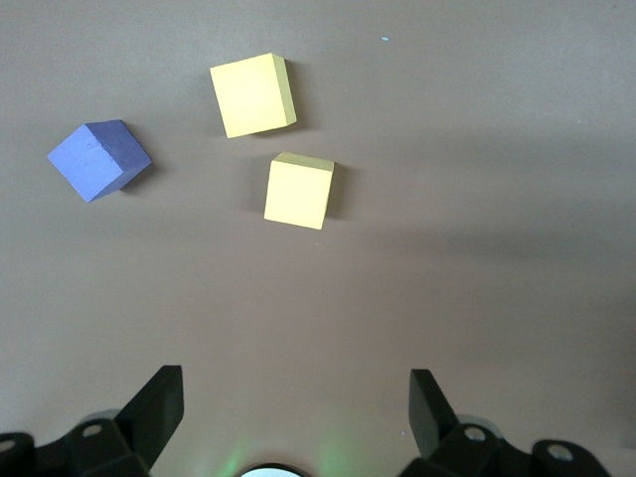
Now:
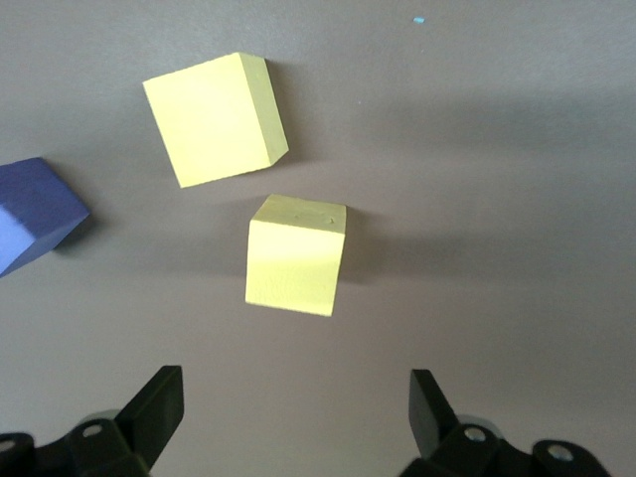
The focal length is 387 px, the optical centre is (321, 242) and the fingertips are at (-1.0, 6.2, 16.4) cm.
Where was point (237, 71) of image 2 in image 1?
[269, 64]
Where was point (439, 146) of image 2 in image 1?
[398, 123]
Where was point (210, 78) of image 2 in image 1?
[252, 68]
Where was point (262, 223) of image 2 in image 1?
[279, 162]
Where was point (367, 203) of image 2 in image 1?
[348, 160]
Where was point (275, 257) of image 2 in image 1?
[286, 187]
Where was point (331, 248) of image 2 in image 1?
[323, 182]
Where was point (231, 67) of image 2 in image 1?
[265, 61]
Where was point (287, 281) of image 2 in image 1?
[293, 205]
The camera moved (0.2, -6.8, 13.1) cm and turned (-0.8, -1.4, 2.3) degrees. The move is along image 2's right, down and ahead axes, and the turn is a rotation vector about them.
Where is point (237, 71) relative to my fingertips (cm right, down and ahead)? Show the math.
Match in image 1: (269, 64)
Lens distortion: small
With the camera's turn undone = (269, 64) rotated by (0.8, 1.4, -2.3) degrees = (271, 60)
Parallax in x = 271 - 237 = 34 px
Pixels from centre = 271 - 321 = -50 px
Depth = (focal length * move right - pixels from centre * move ahead) / parallax = (387 * 0.2 - (-50) * 13.1) / 34 = (77.4 - (-655)) / 34 = 732.4 / 34 = 21.5 cm
Right of the camera = (x - centre x) * depth / focal length = (237 - 321) * 21.5 / 387 = -4.7 cm
Down from the camera = (y - centre y) * depth / focal length = (71 - 242) * 21.5 / 387 = -9.5 cm
Offset = (right, down, depth) - fingertips = (-4.7, -9.5, 21.5) - (-1.0, 6.2, 16.4) = (-3.7, -15.7, 5.1) cm
Between the fingers? no
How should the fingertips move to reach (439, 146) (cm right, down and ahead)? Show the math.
Match in image 1: (398, 123)
Lens distortion: small
With the camera's turn undone = (398, 123) rotated by (0.8, 1.4, -2.3) degrees = (403, 113)
Parallax in x = 403 - 439 = -36 px
Pixels from centre = 403 - 321 = 82 px
Depth = (focal length * move right - pixels from centre * move ahead) / parallax = (387 * 0.2 - 82 * 13.1) / (-36) = (77.4 - 1074.2) / (-36) = -996.8 / (-36) = 27.7 cm
Right of the camera = (x - centre x) * depth / focal length = (439 - 321) * 27.7 / 387 = 8.4 cm
Down from the camera = (y - centre y) * depth / focal length = (146 - 242) * 27.7 / 387 = -6.9 cm
Offset = (right, down, depth) - fingertips = (8.4, -6.9, 27.7) - (-1.0, 6.2, 16.4) = (9.4, -13.1, 11.3) cm
Between the fingers? no
